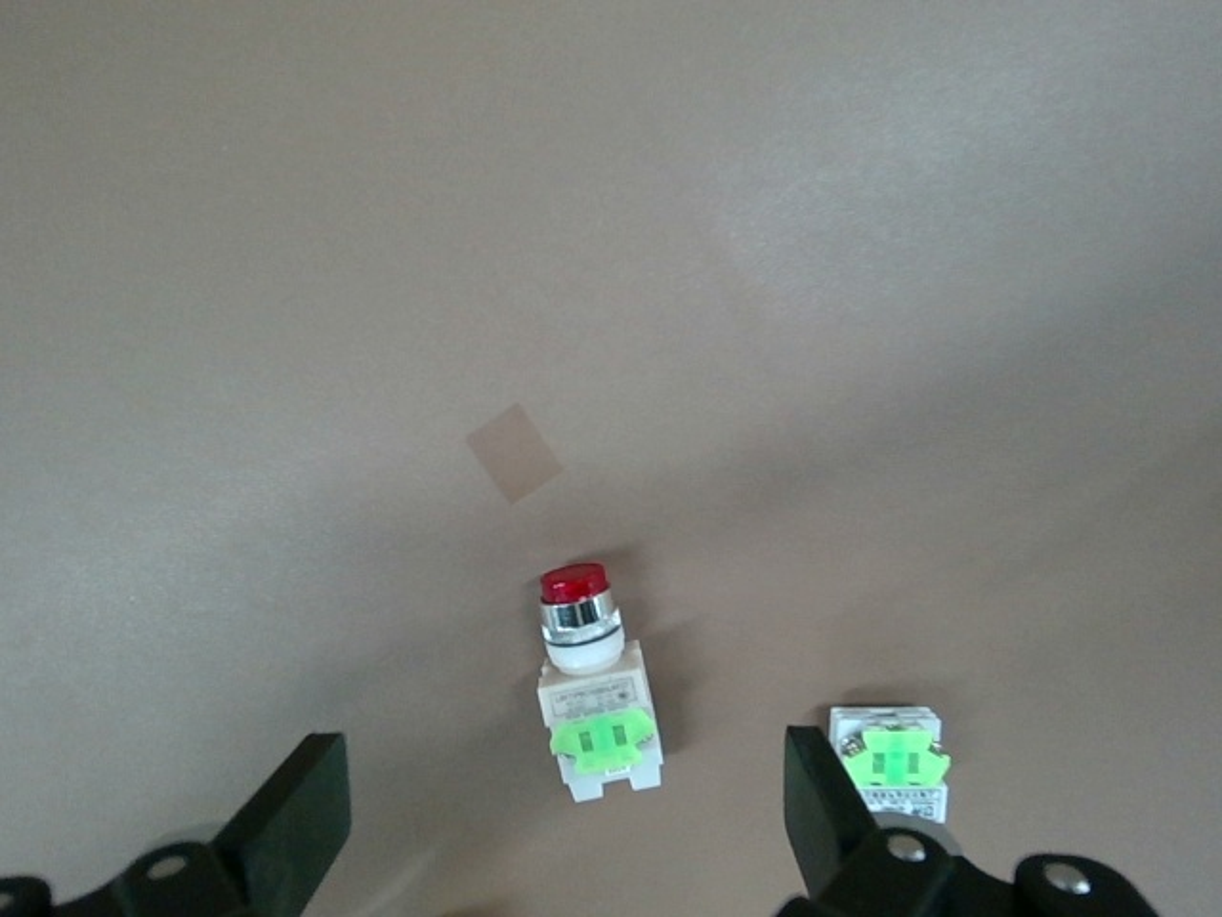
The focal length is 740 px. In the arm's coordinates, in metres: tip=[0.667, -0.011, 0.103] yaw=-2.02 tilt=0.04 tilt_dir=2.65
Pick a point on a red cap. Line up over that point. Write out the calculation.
Red cap: at (569, 583)
Where the gripper would land: (587, 618)
Offset right in the picture ≈ -0.005 m
Offset up in the picture ≈ 0.011 m
Picture right, in the arm's axes = (cos(yaw), sin(yaw)) = (cos(-2.02), sin(-2.02)) = (-0.434, -0.901)
Picture up, in the arm's axes = (-sin(yaw), cos(yaw)) = (0.901, -0.434)
Move = offset right * picture right + offset up * picture up = -0.005 * (-0.434, -0.901) + 0.011 * (0.901, -0.434) = (0.012, 0.000) m
Goal = tip + move = (0.667, -0.011) + (0.012, 0.000) = (0.679, -0.011) m
Length of the move = sqrt(0.012^2 + 0.000^2) = 0.012 m
Lined up to begin with (within 0.02 m)? 0.012 < 0.02, so yes
